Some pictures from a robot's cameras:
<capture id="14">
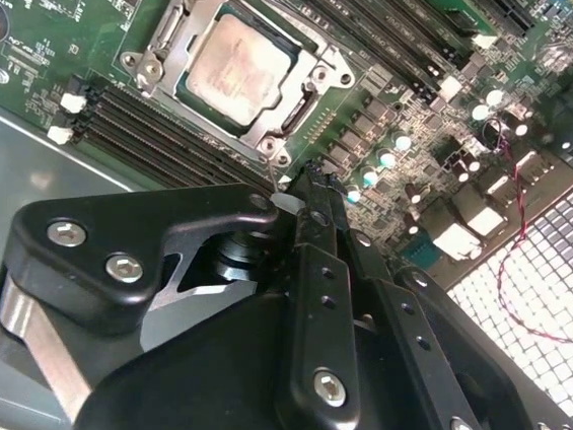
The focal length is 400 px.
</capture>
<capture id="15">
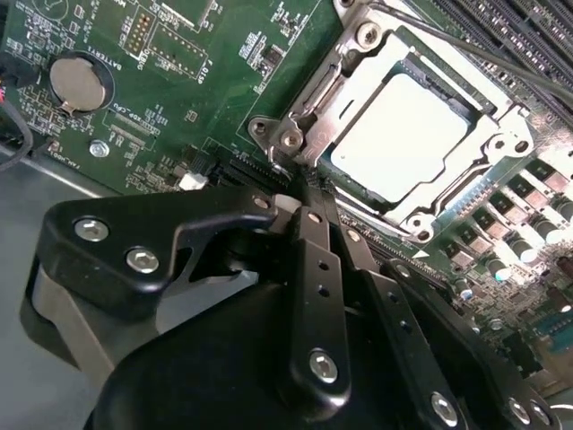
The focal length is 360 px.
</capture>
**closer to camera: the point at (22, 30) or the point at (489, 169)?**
point at (22, 30)

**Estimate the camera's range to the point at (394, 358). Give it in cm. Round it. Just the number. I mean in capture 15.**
7

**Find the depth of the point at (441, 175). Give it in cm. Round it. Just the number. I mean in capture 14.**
23

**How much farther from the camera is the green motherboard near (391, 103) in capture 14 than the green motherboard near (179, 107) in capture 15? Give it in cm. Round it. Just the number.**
7

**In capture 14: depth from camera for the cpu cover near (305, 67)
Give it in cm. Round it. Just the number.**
19

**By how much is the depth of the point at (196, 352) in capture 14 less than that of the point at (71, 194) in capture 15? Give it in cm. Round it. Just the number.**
8

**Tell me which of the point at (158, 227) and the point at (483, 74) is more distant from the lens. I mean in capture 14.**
point at (483, 74)

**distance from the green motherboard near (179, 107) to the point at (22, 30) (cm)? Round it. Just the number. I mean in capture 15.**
6

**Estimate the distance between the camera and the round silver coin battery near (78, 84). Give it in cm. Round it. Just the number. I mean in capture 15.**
13

